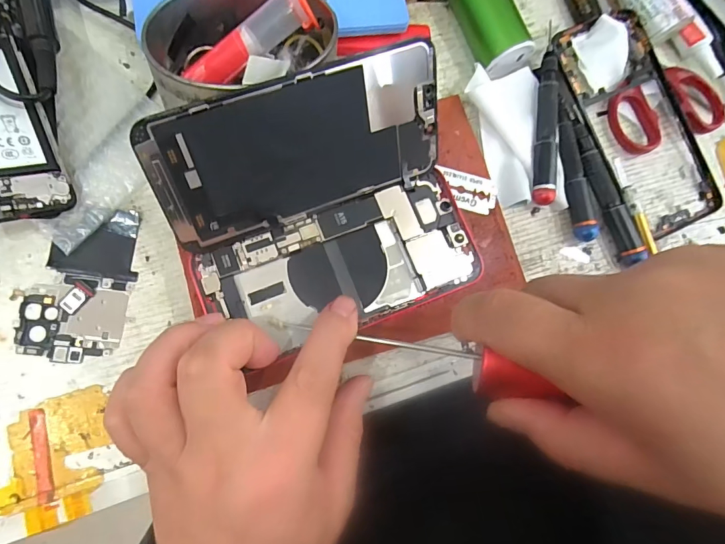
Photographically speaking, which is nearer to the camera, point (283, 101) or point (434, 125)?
point (283, 101)

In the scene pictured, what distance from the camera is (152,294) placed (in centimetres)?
23.5

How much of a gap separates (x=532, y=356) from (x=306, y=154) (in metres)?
0.133

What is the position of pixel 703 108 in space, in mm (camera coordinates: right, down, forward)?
(250, -121, 337)

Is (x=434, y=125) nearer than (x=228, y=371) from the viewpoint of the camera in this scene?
No

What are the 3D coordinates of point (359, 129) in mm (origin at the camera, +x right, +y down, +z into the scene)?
(-2, -71, 207)

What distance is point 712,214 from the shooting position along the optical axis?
330 millimetres

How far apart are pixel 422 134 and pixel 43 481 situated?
10.72 inches

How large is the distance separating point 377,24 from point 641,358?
0.806 feet

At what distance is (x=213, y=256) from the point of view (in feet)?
0.684

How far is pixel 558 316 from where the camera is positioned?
6.02 inches

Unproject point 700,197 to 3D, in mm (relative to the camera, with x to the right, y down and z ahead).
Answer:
(240, -54, 327)

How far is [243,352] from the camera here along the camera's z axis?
6.94 inches

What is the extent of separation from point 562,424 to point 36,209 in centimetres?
27.3

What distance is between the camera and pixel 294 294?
218mm

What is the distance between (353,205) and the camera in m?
0.227

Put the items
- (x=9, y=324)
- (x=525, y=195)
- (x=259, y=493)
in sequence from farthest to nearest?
(x=525, y=195), (x=9, y=324), (x=259, y=493)

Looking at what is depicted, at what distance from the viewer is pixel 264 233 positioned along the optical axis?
0.705 ft

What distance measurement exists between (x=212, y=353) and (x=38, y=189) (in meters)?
0.149

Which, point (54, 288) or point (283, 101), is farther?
point (54, 288)

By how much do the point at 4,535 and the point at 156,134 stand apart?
240mm

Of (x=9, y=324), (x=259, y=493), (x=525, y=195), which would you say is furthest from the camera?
(x=525, y=195)

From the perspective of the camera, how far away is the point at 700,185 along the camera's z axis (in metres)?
0.328
